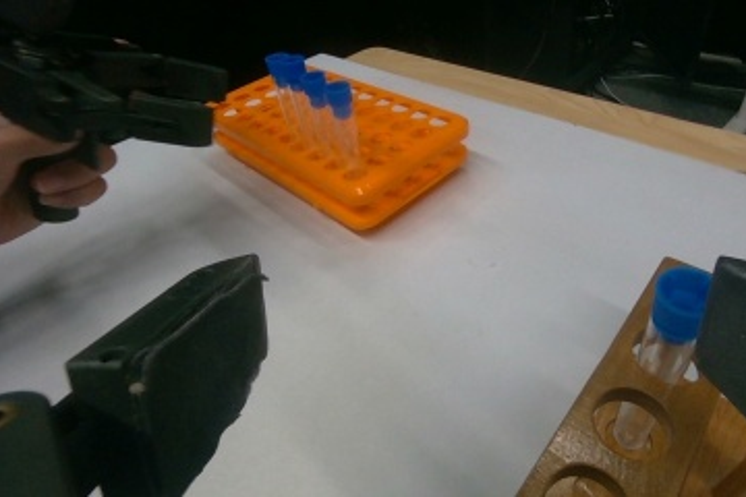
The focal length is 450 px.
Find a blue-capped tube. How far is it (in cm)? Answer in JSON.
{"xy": [338, 90], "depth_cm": 27.8}
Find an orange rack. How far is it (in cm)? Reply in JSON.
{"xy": [411, 133], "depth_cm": 35.3}
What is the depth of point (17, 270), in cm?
35.1
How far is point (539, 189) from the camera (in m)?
0.361
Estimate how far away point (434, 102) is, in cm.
49.0
